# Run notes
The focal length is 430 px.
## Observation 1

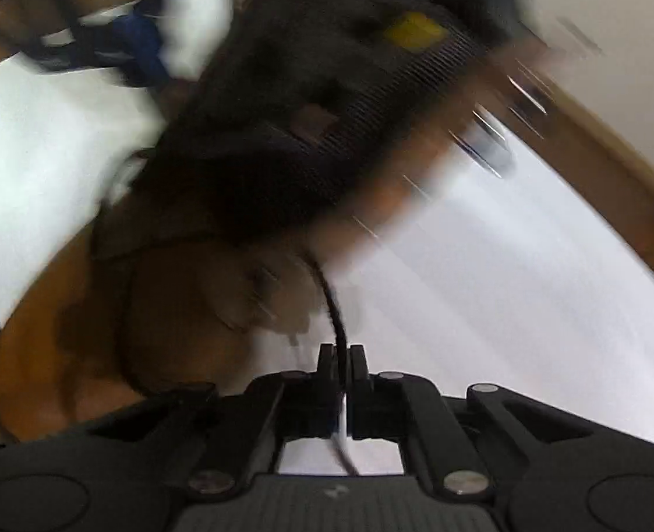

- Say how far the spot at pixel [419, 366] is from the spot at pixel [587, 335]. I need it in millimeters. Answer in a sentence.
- The vector from the spot at pixel [419, 366] to the spot at pixel [587, 335] has a length of 130 millimetres.
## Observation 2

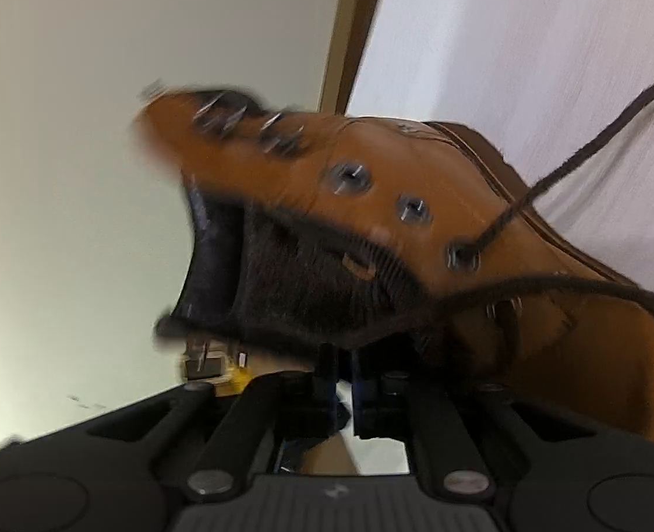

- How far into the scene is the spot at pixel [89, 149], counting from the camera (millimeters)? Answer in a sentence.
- The range from the camera to the spot at pixel [89, 149] is 1359 millimetres.
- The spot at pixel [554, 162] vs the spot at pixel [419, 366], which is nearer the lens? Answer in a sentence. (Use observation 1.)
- Of the spot at pixel [554, 162] and the spot at pixel [419, 366], the lower depth value goes to the spot at pixel [419, 366].
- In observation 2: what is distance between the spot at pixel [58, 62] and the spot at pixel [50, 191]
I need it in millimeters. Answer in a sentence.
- The real-world distance between the spot at pixel [58, 62] and the spot at pixel [50, 191] is approximately 479 millimetres.
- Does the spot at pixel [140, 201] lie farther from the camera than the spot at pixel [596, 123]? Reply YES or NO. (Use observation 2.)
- YES
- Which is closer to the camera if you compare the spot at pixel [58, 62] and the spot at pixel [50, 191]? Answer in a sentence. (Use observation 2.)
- Between the spot at pixel [58, 62] and the spot at pixel [50, 191], the lens is nearest to the spot at pixel [58, 62].
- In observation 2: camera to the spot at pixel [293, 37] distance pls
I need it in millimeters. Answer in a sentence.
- Measured from the camera, the spot at pixel [293, 37] is 1441 millimetres away.
